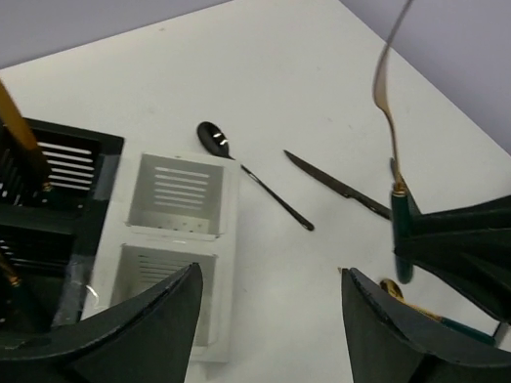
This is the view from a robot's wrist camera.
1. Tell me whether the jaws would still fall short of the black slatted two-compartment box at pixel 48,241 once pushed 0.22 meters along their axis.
no
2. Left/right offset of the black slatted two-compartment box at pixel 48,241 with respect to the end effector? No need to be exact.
Best guess: 0.18 meters to the left.
